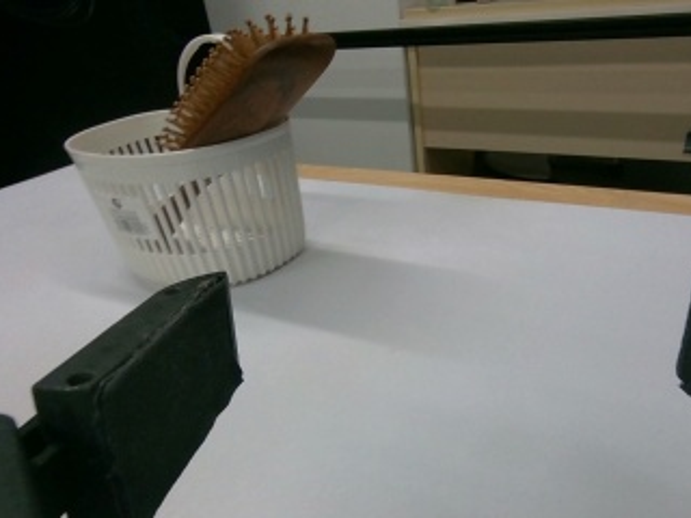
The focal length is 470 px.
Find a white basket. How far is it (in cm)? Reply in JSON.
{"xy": [199, 208], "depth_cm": 29.7}
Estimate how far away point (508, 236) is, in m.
0.37
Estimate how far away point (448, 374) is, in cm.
24.1
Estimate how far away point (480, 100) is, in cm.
143.4
